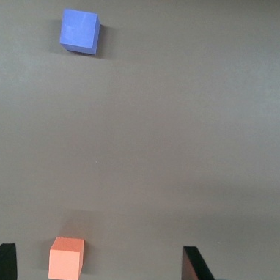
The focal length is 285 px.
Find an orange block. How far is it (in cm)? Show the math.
Pixel: (66, 259)
Edges: (49, 257), (83, 260)
Span in the image = √((83 − 49)² + (260 − 257)²) = 34 px
Actual span ≈ 6.8 cm
Distance from the camera = focal length × actual span ÷ span in the image = 285 × 6.8 ÷ 34 = 57.0 cm
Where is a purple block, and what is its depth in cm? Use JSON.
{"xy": [80, 30], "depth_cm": 50.5}
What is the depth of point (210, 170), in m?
0.597
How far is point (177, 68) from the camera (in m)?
0.569
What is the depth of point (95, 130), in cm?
58.7
